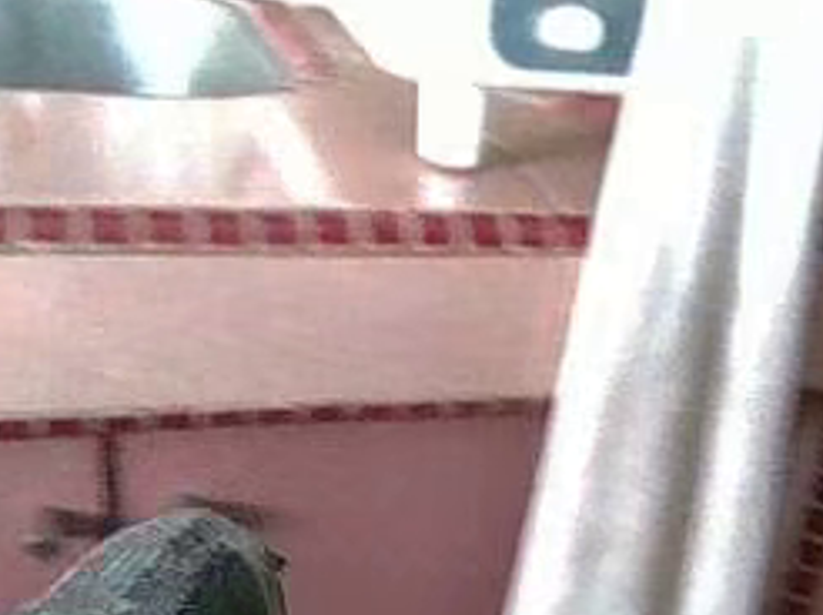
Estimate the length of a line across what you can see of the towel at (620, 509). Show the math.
Real span ≈ 10.3 cm
Edge pixels: (537, 498), (772, 531)
Span in pixels = √((772 - 537)² + (531 - 498)²) = 237 px
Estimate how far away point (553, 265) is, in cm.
54.2
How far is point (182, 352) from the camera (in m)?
0.51
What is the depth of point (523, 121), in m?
0.63
